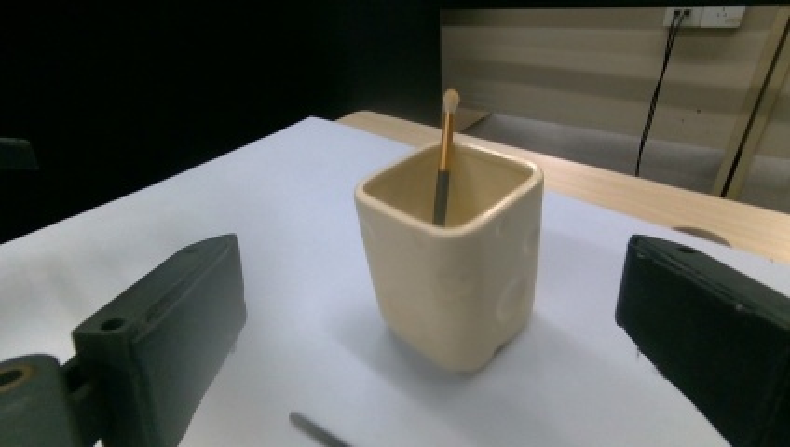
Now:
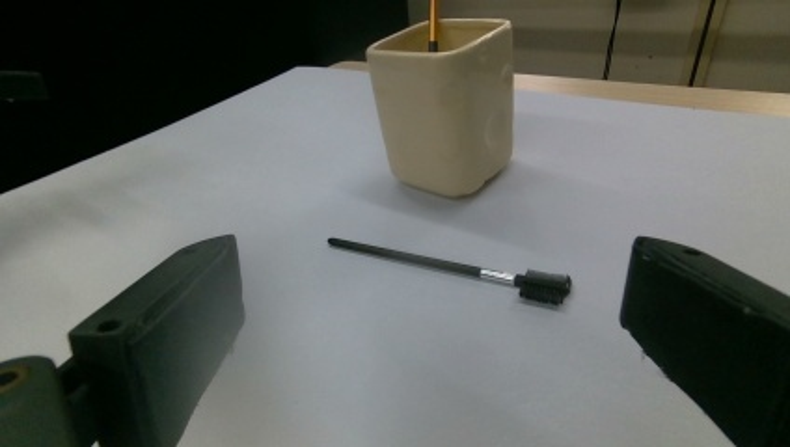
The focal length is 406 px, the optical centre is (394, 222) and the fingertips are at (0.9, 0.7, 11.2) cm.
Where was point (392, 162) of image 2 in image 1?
[382, 310]
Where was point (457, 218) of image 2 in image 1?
[455, 402]
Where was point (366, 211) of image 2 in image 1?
[344, 369]
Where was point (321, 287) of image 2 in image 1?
out of view
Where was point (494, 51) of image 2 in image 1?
[515, 220]
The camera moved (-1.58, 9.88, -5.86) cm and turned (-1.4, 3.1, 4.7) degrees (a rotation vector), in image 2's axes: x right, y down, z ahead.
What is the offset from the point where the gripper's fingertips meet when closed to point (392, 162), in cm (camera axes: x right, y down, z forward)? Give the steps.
Same point in image 1: (382, 310)
Lens distortion: small
With the camera's turn undone = (382, 310) rotated by (1.4, -3.1, -4.7) degrees = (367, 301)
Disparity in y = 301 - 162 = 139 px
Pixels from centre = 301 - 222 = 79 px
Depth = (focal length * move down - pixels from centre * move ahead) / disparity = (406 * 9.88 - 79 * (-5.86)) / 139 = (4011.28 - (-462.94)) / 139 = 4474.22 / 139 = 32.2 cm
Right of the camera = (x - centre x) * depth / focal length = (392 - 394) * 32.2 / 406 = -0.2 cm
Down from the camera = (y - centre y) * depth / focal length = (162 - 222) * 32.2 / 406 = -4.8 cm
Offset = (right, down, depth) - fingertips = (-0.2, -4.8, 32.2) - (0.9, 0.7, 11.2) = (-1.1, -5.5, 21.0) cm
Between the fingers? no
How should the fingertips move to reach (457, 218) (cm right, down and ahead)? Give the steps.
Same point in image 1: (455, 402)
Lens distortion: small
With the camera's turn undone = (455, 402) rotated by (1.4, -3.1, -4.7) degrees = (446, 384)
Disparity in y = 384 - 218 = 166 px
Pixels from centre = 384 - 222 = 162 px
Depth = (focal length * move down - pixels from centre * move ahead) / disparity = (406 * 9.88 - 162 * (-5.86)) / 166 = (4011.28 - (-949.32)) / 166 = 4960.6 / 166 = 29.9 cm
Right of the camera = (x - centre x) * depth / focal length = (457 - 394) * 29.9 / 406 = 4.6 cm
Down from the camera = (y - centre y) * depth / focal length = (218 - 222) * 29.9 / 406 = -0.3 cm
Offset = (right, down, depth) - fingertips = (4.6, -0.3, 29.9) - (0.9, 0.7, 11.2) = (3.7, -1.0, 18.7) cm
Between the fingers? no
